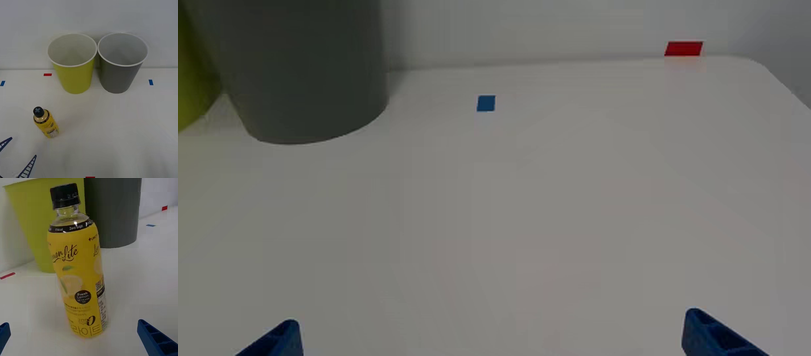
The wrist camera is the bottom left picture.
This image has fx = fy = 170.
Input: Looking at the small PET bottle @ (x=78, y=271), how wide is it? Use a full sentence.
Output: From the image, the width of the small PET bottle @ (x=78, y=271) is estimated at 2.4 inches.
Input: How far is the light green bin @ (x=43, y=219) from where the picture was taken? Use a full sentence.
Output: The z-distance from the camera to the light green bin @ (x=43, y=219) is 15.3 inches.
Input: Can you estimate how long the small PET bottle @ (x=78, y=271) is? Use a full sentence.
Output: A ruler laid along the small PET bottle @ (x=78, y=271) would read about 8.1 inches.
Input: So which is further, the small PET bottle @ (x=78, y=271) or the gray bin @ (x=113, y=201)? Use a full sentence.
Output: As for the small PET bottle @ (x=78, y=271) and the gray bin @ (x=113, y=201), the farther away is the gray bin.
